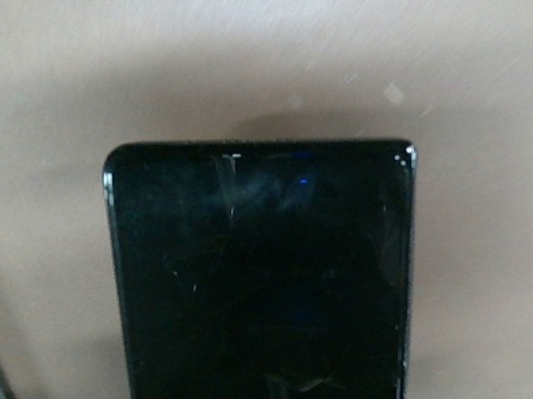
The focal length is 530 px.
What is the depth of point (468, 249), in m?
0.17
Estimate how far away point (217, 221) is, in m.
0.12
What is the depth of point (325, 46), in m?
0.14
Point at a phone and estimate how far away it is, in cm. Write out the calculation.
Location: (263, 250)
Edge pixels: (126, 352), (406, 349)
Size in the image = √((406 - 126)² + (352 - 349)²) = 280 px
Physical size ≈ 6.9 cm
Distance = focal length · physical size / size in the image = 530 · 6.9 / 280 = 13.1 cm
